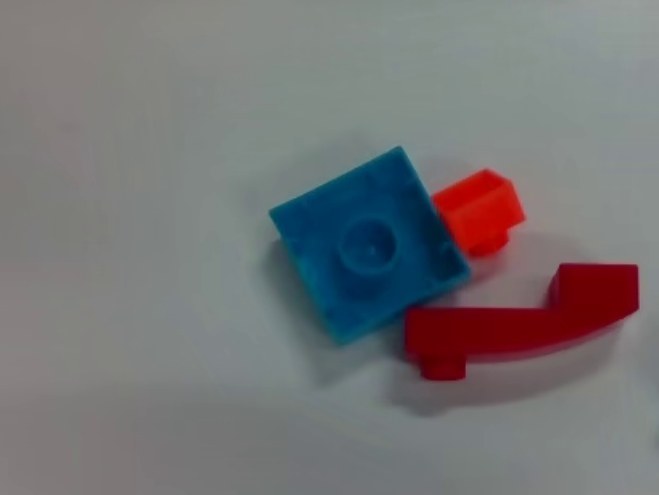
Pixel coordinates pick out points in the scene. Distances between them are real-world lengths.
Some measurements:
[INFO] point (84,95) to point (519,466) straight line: 13 centimeters
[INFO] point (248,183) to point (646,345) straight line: 9 centimeters
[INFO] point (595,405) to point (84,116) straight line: 13 centimeters
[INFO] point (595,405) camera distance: 20 centimeters
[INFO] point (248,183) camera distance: 22 centimeters
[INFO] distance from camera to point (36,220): 22 centimeters
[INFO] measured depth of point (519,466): 20 centimeters
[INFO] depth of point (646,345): 20 centimeters
